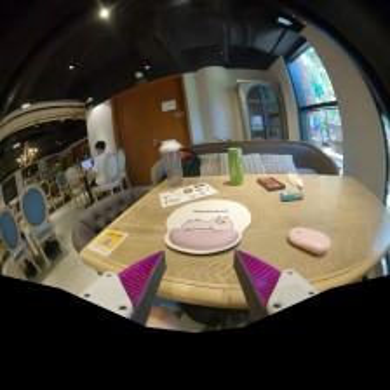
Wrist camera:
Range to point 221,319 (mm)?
610 millimetres, roughly.
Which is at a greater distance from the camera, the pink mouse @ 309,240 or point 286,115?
That would be point 286,115.
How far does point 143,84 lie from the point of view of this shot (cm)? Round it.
Looks like 266 centimetres.
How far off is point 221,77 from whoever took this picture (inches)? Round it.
The camera is 94 inches from point 221,77.
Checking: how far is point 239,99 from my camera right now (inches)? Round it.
Estimated at 92 inches.
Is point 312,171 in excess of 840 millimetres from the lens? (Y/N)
Y
